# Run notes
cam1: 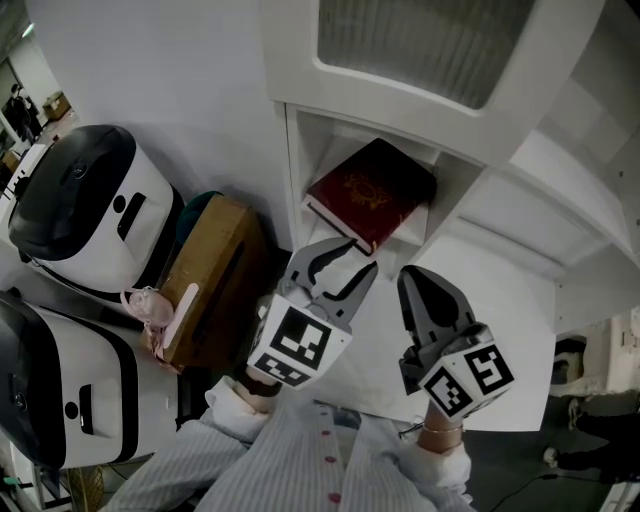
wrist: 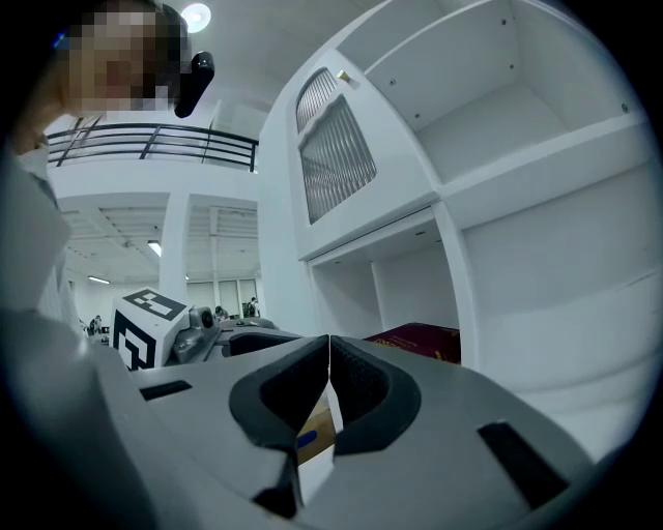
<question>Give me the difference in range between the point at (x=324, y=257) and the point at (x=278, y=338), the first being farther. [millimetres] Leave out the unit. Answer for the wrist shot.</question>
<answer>141</answer>
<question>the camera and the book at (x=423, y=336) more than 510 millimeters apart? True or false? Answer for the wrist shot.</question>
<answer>false</answer>
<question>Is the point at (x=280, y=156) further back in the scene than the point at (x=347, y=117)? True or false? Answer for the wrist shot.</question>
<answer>true</answer>
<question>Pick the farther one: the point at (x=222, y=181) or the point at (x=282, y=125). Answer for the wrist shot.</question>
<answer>point at (x=222, y=181)</answer>
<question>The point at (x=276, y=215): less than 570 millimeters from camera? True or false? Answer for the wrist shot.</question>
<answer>false</answer>
